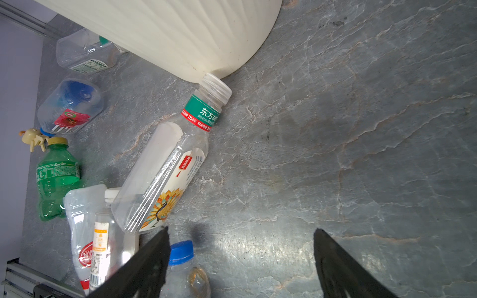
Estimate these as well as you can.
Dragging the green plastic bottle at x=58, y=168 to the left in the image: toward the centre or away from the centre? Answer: away from the centre
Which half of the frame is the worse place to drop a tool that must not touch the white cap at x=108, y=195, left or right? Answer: left
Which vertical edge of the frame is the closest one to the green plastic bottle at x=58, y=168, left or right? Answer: left
